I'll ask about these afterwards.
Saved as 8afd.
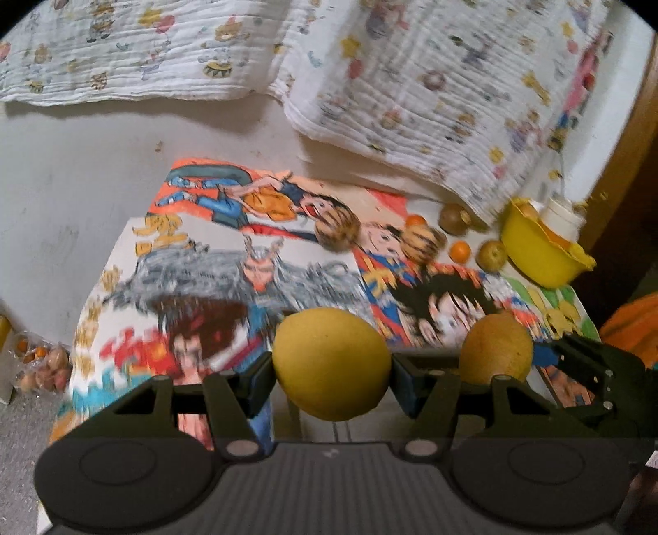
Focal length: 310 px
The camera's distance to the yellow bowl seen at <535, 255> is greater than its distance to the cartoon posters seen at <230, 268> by 17.5 centimeters.
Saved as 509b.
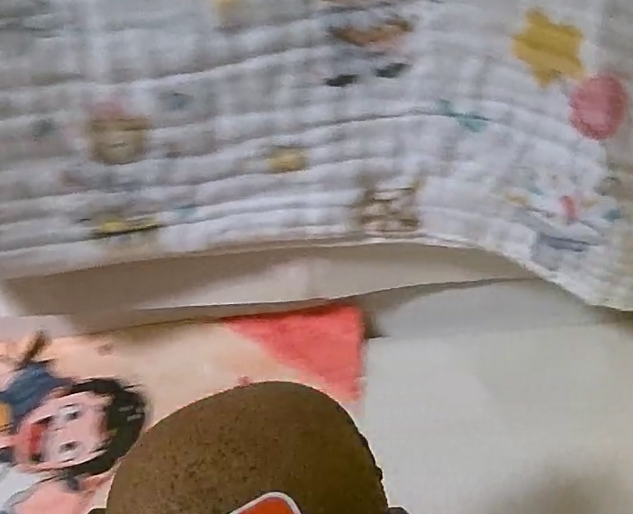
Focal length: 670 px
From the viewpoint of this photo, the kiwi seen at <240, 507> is 11.0 centimeters away.
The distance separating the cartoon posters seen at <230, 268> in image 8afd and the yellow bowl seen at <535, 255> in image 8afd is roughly 48.3 centimeters.
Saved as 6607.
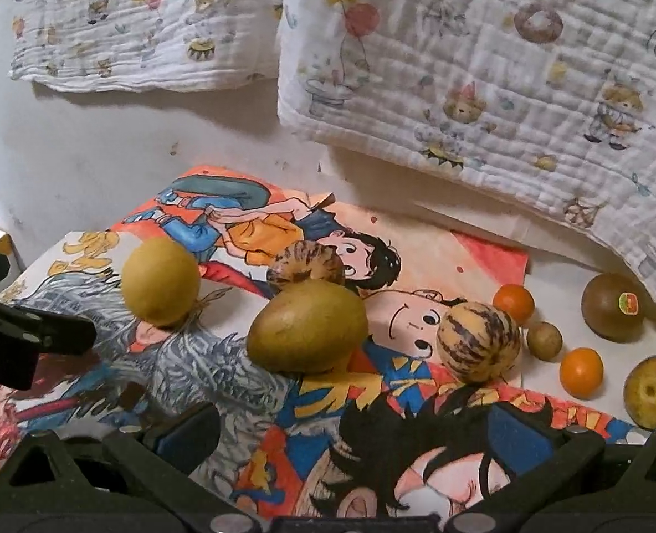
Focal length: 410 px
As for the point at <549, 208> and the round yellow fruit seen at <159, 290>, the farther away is the point at <549, 208>.
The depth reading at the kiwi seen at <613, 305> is 28.4 centimeters.
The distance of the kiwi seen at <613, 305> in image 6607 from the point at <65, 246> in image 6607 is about 46.9 centimeters.
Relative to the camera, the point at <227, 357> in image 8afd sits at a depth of 20.6 centimeters.
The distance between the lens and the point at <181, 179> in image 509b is 31.4 centimeters.
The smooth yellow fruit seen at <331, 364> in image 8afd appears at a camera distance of 12.9 centimeters.
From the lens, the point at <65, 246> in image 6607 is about 31.1 centimeters away.
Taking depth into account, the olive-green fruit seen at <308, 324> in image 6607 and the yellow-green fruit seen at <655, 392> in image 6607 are 23.6 centimeters apart.
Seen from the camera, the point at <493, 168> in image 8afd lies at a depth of 43.1 centimeters.
